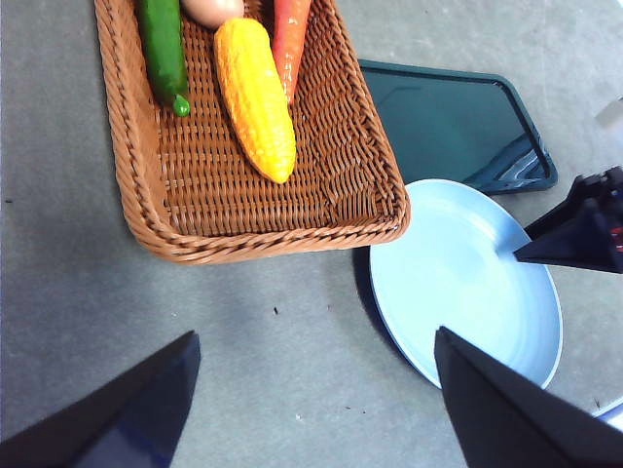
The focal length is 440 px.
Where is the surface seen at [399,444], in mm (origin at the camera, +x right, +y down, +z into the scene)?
(58, 150, 317)

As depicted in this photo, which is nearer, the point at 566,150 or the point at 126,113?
the point at 126,113

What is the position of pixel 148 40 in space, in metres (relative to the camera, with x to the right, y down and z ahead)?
(-0.127, -0.144, 0.331)

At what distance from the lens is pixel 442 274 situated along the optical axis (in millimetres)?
398

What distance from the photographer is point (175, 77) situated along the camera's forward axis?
32.2 centimetres

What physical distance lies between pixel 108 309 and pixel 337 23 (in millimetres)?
294

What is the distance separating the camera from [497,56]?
0.610 m

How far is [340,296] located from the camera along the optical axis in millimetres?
346

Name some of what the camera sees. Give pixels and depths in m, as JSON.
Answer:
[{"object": "grey bench", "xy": [89, 274], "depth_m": 0.277}, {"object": "bumpy orange-yellow corn cob", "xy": [255, 96], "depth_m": 0.323}, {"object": "brown wicker basket", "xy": [359, 166], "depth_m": 0.351}]

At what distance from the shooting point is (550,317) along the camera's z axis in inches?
16.08

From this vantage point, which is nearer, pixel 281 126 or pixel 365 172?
pixel 281 126

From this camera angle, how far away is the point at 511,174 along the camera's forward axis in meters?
0.505

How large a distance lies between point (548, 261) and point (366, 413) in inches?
8.78

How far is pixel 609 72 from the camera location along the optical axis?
75.2 centimetres

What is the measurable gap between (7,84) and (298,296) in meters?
0.251

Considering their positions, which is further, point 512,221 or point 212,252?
point 512,221

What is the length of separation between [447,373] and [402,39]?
0.501 meters

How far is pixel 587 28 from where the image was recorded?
791 mm
